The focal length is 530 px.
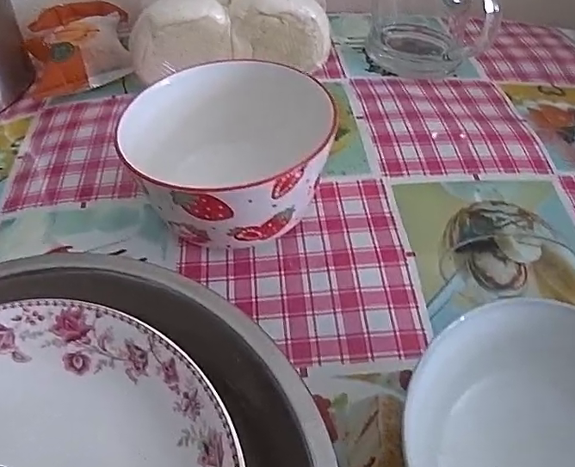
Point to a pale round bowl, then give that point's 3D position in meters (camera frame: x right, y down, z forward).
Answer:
(539,423), at (0.105, 0.073, 0.189)

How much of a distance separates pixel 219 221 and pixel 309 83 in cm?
9.7

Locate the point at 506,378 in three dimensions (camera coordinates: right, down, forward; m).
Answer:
(0.091, 0.057, 0.199)

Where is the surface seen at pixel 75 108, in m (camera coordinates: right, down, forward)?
(-0.166, -0.104, 0.392)

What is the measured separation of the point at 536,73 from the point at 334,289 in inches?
12.25

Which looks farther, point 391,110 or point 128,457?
point 391,110

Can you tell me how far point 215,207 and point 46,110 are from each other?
246mm

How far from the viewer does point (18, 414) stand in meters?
0.20

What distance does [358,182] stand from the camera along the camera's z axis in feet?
1.06

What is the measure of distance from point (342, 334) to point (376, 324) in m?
0.02

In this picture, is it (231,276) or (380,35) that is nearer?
(231,276)

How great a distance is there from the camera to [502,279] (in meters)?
0.27

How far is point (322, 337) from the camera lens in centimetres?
24.8

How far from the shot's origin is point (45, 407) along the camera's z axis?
19.7 cm

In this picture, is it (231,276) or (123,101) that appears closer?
(231,276)

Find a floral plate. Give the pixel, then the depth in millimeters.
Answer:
(56,397), 199 millimeters

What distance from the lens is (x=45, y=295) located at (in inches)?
8.24

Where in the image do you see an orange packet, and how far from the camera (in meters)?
[75,52], 0.386 meters

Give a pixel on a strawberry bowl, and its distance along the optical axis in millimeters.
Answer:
(229, 138), 327 millimeters

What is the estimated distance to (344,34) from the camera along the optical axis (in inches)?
18.45

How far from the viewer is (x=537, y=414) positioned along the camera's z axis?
192mm
